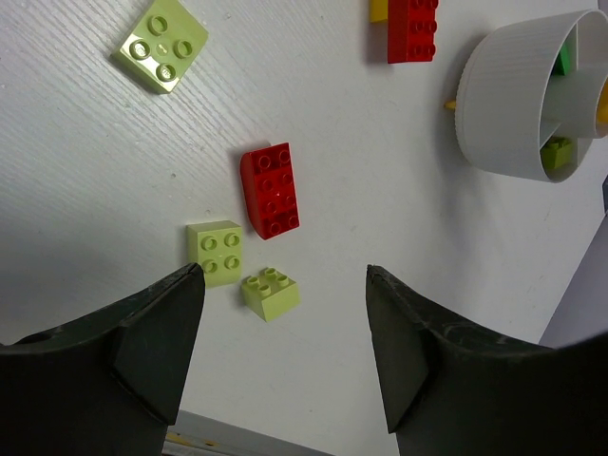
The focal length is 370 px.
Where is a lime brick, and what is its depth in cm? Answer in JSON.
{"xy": [271, 294], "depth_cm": 26.9}
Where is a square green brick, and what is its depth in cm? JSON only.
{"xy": [167, 38], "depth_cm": 19.4}
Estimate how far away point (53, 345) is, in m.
0.068
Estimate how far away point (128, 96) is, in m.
0.207
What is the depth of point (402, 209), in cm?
37.7
